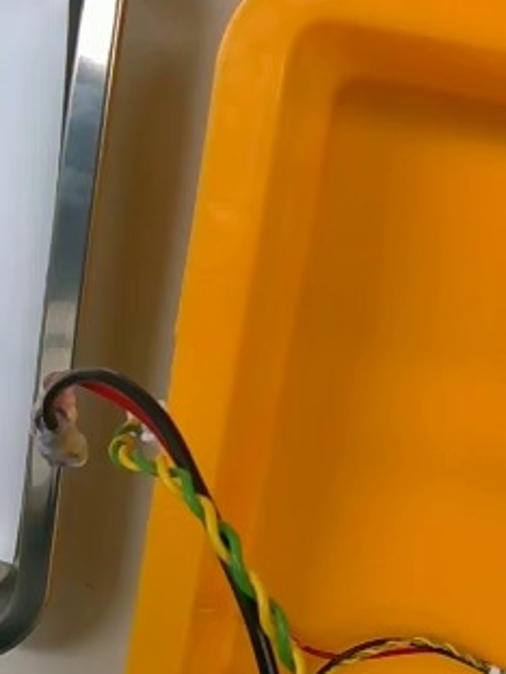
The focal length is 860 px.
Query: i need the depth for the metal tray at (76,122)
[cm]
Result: 24.3
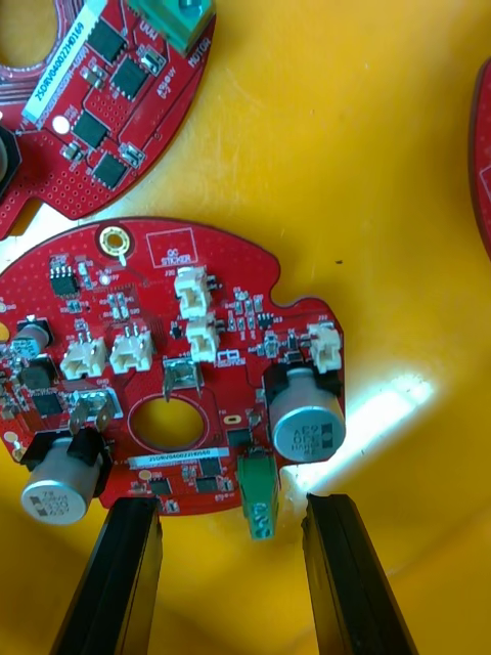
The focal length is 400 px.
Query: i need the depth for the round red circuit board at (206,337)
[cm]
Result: 8.5
